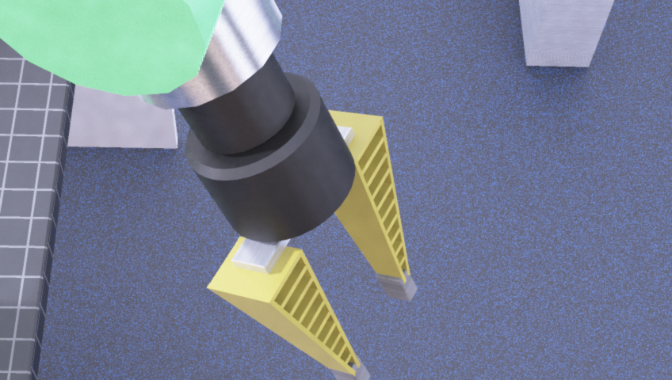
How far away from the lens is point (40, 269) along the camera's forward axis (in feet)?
3.10

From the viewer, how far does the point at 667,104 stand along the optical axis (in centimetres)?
207.9

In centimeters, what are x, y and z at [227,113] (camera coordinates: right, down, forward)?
(-4.7, -3.3, 50.6)

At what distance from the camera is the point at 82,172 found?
1951 millimetres

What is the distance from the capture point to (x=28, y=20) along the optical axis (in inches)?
17.70

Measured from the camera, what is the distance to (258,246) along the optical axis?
560mm

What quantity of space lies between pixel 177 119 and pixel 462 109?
495 millimetres

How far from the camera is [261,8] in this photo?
48.3 cm

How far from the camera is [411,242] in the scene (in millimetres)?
1912

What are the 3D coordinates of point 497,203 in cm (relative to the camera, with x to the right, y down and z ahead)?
(26.9, 2.2, 195.8)

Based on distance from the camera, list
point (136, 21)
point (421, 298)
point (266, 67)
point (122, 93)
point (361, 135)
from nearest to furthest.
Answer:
point (136, 21)
point (122, 93)
point (266, 67)
point (361, 135)
point (421, 298)

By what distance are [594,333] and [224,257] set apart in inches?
23.56

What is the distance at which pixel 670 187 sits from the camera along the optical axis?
6.530 feet

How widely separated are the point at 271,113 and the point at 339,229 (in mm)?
1406

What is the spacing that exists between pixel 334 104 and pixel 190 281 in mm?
417

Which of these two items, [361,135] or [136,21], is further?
[361,135]

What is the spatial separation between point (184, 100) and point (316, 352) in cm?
18.2

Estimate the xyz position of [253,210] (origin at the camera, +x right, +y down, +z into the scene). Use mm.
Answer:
(-38, 9, 537)

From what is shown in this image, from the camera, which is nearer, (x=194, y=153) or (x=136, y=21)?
(x=136, y=21)

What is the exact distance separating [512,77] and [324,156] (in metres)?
1.60

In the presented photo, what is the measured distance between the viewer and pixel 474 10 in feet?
7.11

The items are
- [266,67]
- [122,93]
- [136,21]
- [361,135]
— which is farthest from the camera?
[361,135]
